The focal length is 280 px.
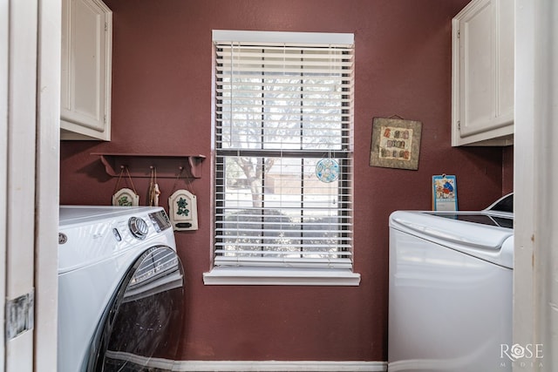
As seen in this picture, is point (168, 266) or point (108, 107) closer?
point (168, 266)

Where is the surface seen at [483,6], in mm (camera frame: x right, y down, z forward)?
(971, -853, 1350)

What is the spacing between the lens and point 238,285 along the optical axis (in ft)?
5.16

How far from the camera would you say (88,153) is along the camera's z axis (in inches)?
62.0

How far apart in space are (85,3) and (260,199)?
128 centimetres

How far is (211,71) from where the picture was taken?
157 centimetres

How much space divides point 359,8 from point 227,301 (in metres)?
1.79

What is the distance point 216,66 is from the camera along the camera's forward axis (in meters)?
1.62

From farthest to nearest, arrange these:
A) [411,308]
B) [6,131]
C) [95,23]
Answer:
[95,23]
[411,308]
[6,131]

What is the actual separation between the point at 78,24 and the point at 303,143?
1224 millimetres

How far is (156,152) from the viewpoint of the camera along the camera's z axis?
5.15ft

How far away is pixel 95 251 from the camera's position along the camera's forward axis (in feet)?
2.60

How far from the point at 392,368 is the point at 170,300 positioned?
43.1 inches

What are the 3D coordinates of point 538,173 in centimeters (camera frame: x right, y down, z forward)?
(35, -2, 38)

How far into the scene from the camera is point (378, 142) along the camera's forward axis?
159 centimetres

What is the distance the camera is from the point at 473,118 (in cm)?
145

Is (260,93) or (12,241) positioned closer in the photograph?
(12,241)

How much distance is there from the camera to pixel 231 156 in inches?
66.2

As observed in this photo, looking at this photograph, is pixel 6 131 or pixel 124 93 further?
pixel 124 93

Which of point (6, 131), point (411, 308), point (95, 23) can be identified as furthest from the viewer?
point (95, 23)

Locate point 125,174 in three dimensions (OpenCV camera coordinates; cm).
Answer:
(-85, -6, 157)

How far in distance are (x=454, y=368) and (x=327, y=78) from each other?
54.8 inches

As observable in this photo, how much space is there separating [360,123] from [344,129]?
0.30 feet
